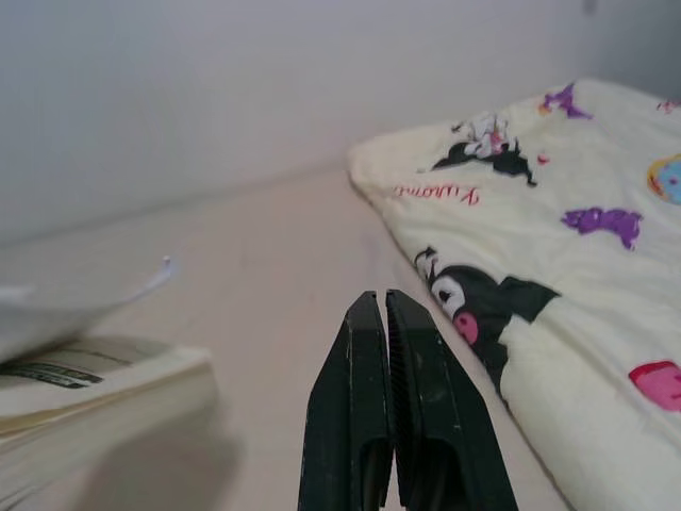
The estimated depth of point (512,353) from the camera is 47.7 cm.
From the viewpoint of this photo, point (463,212) is 67.9 cm away.
In camera coordinates, point (402,34) has a depth of 86.6 cm.
Seen from the camera, point (463,431) lies at a depth of 6.9 cm.
Between point (526,367) and point (112,219), the one that comes first in depth is point (526,367).
From the viewpoint of this photo, point (398,323) is 9.1 cm away.
In the real scene, point (463,212) and point (526,367) are separated by 28.9 cm, point to point.
